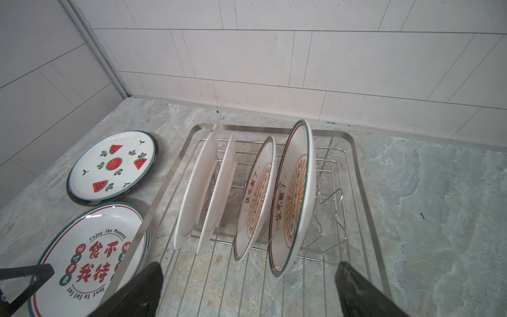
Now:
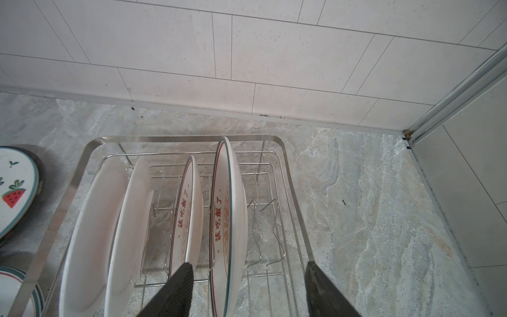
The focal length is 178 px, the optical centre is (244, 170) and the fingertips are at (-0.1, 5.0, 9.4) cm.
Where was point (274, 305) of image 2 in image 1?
[328, 296]
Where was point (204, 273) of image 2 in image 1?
[262, 247]
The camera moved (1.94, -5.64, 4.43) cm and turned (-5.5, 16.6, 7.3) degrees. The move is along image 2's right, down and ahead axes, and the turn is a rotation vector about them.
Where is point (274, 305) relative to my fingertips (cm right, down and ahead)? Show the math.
Match in image 1: (328, 296)
Lens distortion: small
With the camera's turn undone = (328, 296) rotated by (5.5, -16.6, -7.3) degrees = (280, 255)
Shift in y = 255 - 305 = -50 px
Pixels from centre = 255 - 170 = 85 px
Depth = (focal length * move down - pixels from centre * move ahead) / shift = (178 * (-5.64) - 85 * 4.43) / (-50) = (-1003.92 - 376.55) / (-50) = -1380.47 / (-50) = 27.6 cm
Right of the camera ≈ 4.8 cm
Down from the camera ≈ 19.5 cm
From the fingertips = (right, down, depth) - fingertips = (4.8, 19.5, 27.6) - (-0.1, 5.0, 9.4) = (4.9, 14.5, 18.2) cm
Is that point where the fingertips would close? no
